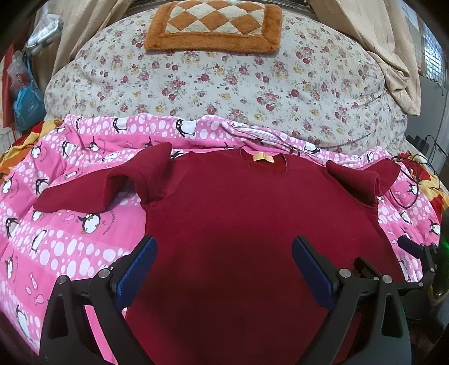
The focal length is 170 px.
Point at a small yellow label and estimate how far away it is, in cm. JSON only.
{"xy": [263, 157], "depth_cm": 36.3}
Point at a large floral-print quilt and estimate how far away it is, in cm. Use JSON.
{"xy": [238, 84], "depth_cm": 40.8}
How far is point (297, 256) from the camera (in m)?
0.104
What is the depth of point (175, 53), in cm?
36.9
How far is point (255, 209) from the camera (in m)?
0.233
